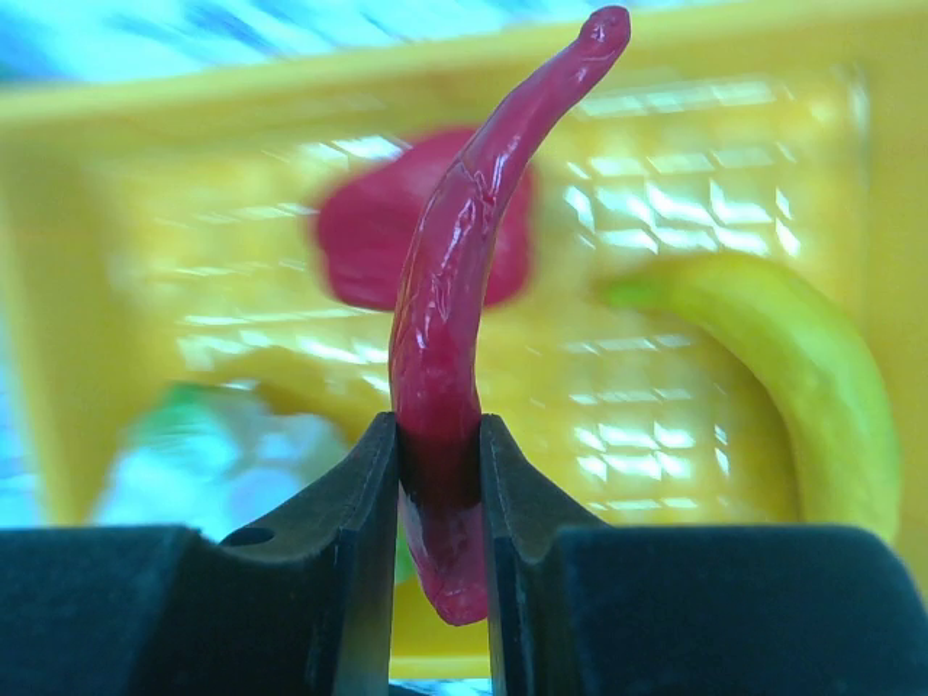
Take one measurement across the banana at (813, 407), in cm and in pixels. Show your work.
Real size ≈ 11.7 cm
Edge pixels: (674, 256), (899, 501)
Size in pixels = √((899 - 674)² + (501 - 256)²) = 333 px
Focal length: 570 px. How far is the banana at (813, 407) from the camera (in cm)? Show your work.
Depth = focal length × real size / size in pixels = 570 × 11.7 / 333 = 20.0 cm
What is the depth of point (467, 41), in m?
0.190
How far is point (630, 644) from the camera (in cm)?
2.9
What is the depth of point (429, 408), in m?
0.124
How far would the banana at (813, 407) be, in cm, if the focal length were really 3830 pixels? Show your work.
Depth = focal length × real size / size in pixels = 3830 × 11.7 / 333 = 134.6 cm
